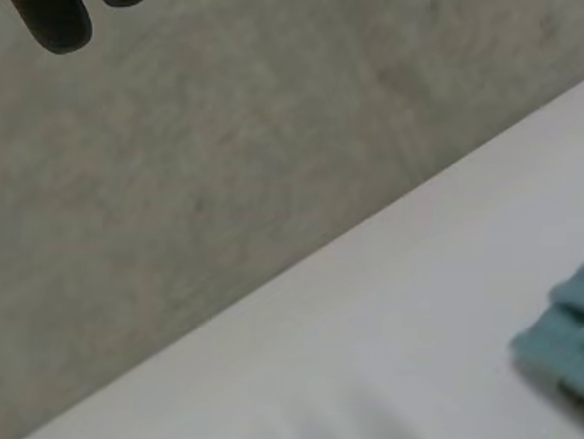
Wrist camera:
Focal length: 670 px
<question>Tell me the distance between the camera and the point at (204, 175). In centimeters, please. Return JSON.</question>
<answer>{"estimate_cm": 64.3}</answer>
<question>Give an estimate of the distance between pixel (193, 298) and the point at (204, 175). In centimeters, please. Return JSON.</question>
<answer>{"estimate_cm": 11.9}</answer>
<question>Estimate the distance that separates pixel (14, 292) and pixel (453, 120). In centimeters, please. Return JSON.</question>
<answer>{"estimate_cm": 45.9}</answer>
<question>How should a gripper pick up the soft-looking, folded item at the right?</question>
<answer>Pinch a raised fold gently and lift it slowly, since it looks like soft fabric.</answer>
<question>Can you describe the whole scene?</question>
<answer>A smooth white surface meets a mottled grey-brown area along a diagonal edge. A blue-green, fabric-like item is partly visible at the right, and dark rounded tips, probably the gripper's fingers, poke in at the top left. The picture is somewhat blurry.</answer>
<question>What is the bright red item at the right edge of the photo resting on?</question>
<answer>It's blue-green, not red, and rests on a white surface.</answer>
